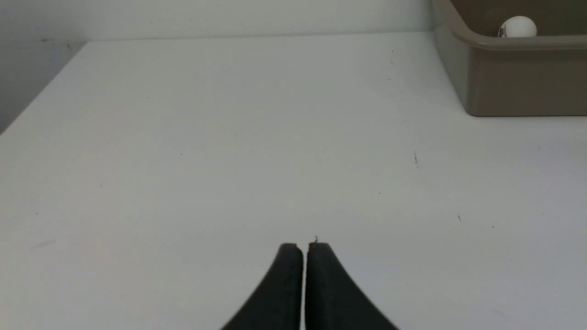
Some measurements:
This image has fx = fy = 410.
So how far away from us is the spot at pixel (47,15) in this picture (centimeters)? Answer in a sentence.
The depth of the spot at pixel (47,15) is 52.4 cm.
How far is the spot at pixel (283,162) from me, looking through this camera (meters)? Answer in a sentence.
Relative to the camera, the spot at pixel (283,162) sits at a depth of 0.350 m.
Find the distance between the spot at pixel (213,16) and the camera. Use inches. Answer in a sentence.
The spot at pixel (213,16) is at a depth of 20.7 in.
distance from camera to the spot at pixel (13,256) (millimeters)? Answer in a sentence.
Relative to the camera, the spot at pixel (13,256) sits at a depth of 274 mm.
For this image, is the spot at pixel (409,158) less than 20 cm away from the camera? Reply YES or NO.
NO.
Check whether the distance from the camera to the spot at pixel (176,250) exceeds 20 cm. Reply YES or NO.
YES.
